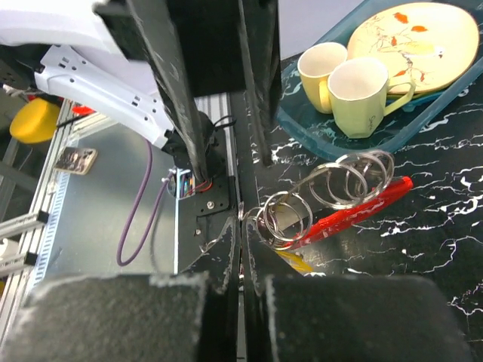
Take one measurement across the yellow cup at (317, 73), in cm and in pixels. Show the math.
Actual size: about 9.9 cm
Edge pixels: (310, 101), (327, 42)
Size in the image = sqrt((327 - 310)^2 + (101 - 42)^2) = 61 px
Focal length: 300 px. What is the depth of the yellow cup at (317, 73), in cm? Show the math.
Distance from the camera = focal length * actual size / size in the image = 300 * 9.9 / 61 = 48.7 cm
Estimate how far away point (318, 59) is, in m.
0.492
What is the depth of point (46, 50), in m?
0.375
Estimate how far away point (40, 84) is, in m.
0.395
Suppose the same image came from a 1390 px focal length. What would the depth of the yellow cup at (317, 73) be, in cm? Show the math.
Distance from the camera = focal length * actual size / size in the image = 1390 * 9.9 / 61 = 225.6 cm
